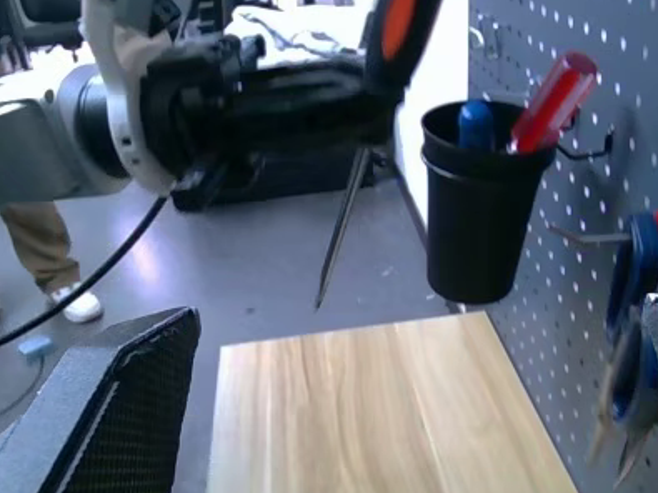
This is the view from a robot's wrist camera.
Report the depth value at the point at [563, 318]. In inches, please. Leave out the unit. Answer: 18.8
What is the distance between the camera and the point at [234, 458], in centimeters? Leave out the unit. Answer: 56.0
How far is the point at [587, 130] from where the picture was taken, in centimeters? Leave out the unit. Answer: 37.9
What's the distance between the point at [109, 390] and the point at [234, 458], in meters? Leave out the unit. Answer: 0.518
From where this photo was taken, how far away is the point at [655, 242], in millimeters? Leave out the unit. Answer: 254
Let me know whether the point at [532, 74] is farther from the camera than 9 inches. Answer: Yep.
